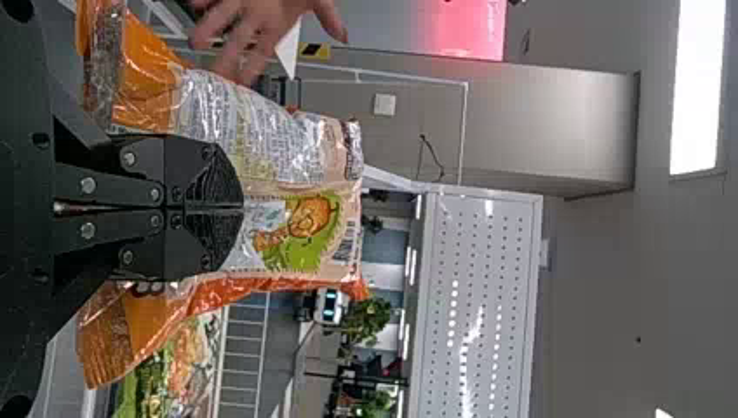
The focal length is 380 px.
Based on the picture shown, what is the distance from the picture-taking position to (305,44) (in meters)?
2.394

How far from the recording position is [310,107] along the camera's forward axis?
7.699 feet

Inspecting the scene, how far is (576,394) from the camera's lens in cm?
257.4

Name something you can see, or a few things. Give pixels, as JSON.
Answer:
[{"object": "orange snack bag", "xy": [300, 157]}]

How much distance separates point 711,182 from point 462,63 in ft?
4.650

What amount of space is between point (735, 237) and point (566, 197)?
54.77 inches

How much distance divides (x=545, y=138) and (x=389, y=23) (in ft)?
4.037

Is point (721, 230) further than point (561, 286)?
No

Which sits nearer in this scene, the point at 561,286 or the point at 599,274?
the point at 599,274

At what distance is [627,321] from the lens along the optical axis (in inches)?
85.64

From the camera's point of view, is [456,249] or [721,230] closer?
[456,249]

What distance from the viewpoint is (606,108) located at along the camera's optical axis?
2.286 meters

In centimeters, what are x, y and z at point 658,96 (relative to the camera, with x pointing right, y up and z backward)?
(165.5, 63.4, -213.2)

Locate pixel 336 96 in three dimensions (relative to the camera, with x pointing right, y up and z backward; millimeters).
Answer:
(-201, 686, -2335)

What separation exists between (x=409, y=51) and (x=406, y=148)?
64.1 cm

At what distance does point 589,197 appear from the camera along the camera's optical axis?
271.6 centimetres

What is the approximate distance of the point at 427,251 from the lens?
24.15 inches

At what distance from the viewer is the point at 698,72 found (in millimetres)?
1890
